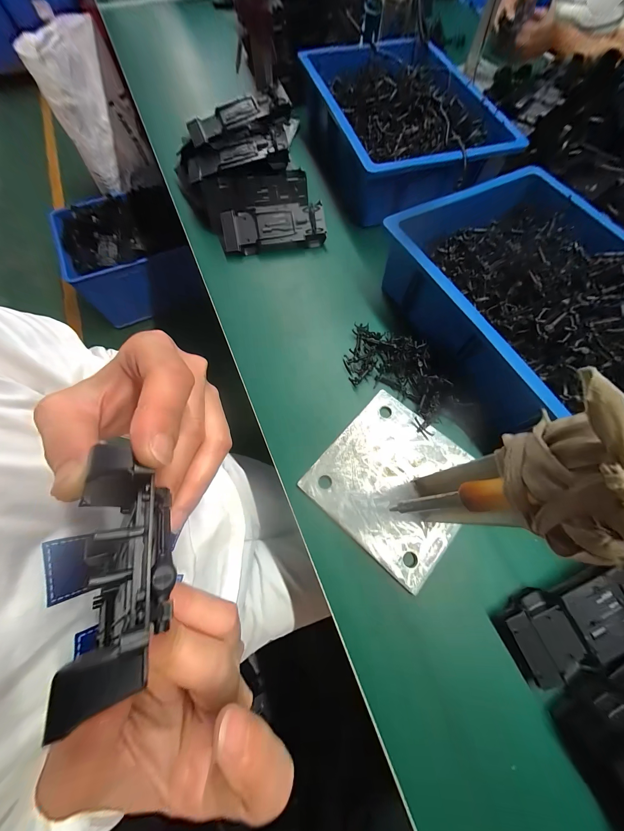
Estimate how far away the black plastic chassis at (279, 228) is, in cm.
51.2
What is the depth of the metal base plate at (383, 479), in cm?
36.5
